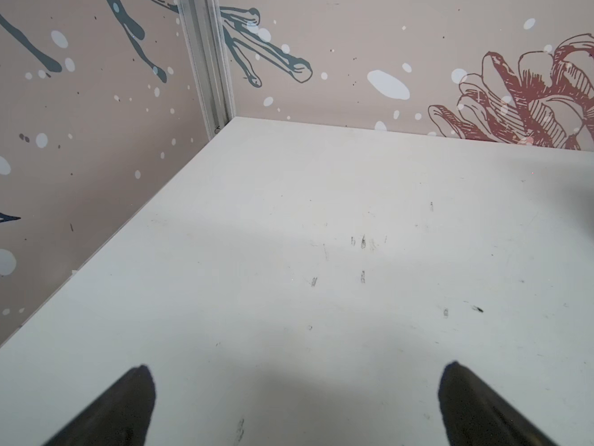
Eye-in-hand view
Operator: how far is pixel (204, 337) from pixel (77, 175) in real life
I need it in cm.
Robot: 22.5
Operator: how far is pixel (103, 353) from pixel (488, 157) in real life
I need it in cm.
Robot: 43.0
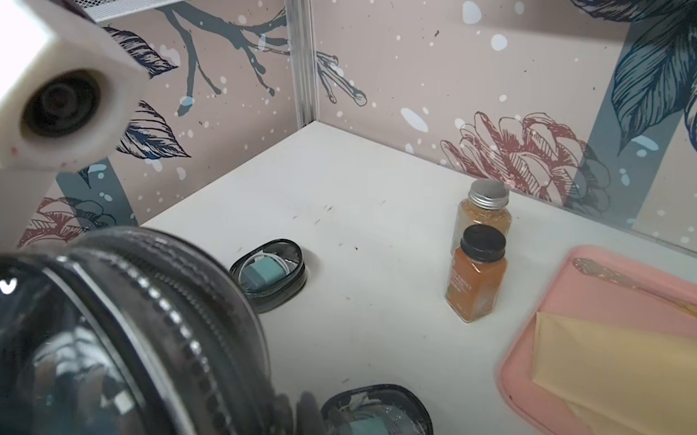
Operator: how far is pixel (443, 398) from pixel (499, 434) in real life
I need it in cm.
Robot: 5.4
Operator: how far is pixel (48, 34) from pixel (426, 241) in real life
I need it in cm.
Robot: 55.2
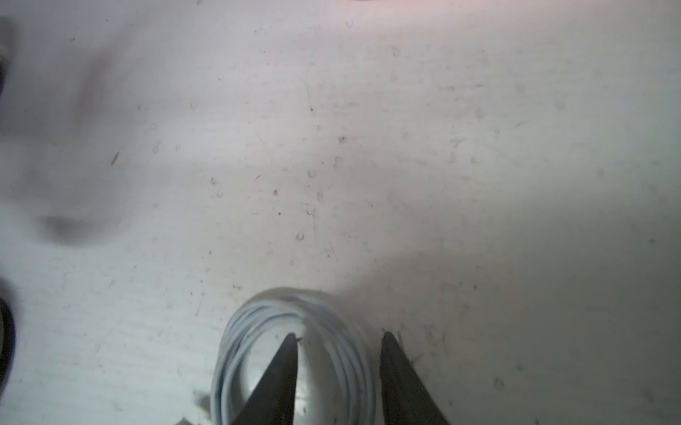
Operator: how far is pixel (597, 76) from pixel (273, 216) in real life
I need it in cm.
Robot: 15.4
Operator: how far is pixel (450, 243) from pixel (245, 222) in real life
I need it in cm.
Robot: 9.5
